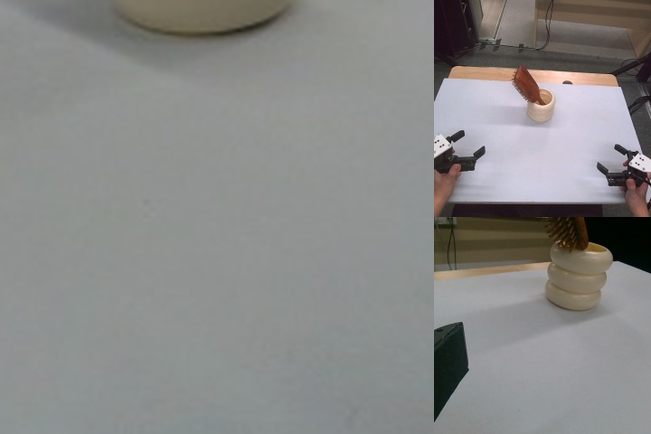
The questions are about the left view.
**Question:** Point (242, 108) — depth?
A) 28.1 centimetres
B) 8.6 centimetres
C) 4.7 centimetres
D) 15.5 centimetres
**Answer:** A

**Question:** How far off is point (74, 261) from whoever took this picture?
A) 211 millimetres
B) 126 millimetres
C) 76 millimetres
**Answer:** A

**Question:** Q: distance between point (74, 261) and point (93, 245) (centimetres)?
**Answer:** 0.9 centimetres.

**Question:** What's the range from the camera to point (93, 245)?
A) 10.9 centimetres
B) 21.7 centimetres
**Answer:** B

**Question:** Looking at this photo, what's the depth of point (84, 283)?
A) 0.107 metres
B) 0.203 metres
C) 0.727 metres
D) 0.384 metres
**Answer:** B

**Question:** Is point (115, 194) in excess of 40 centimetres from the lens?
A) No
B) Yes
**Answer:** A

